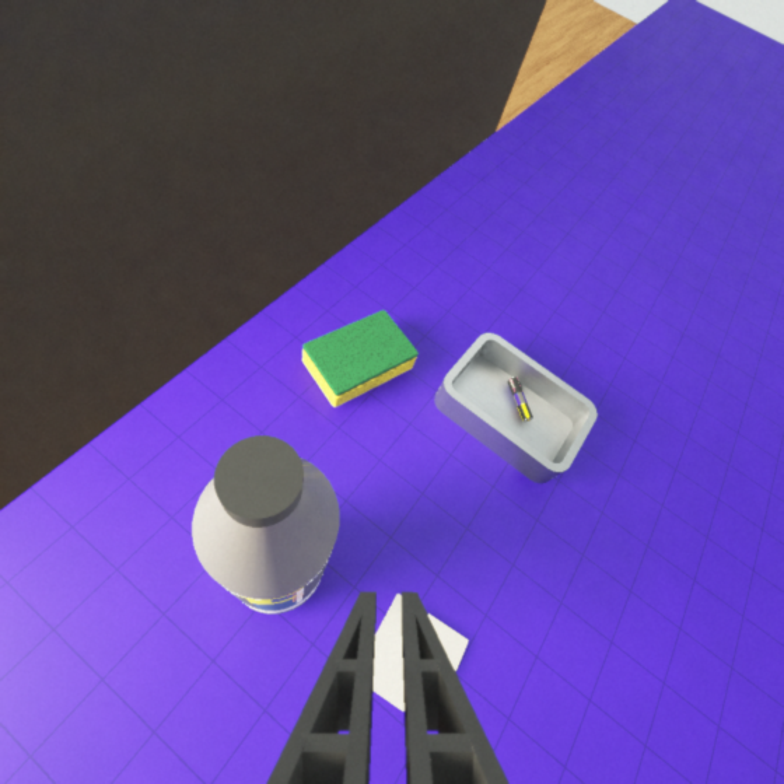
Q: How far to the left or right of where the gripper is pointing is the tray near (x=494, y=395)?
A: 10.3 centimetres right, roughly.
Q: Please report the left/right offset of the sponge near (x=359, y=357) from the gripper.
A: It's 2.7 centimetres left.
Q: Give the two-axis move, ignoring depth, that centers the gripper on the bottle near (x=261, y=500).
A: Go 4.3 centimetres left and 0.7 centimetres up.
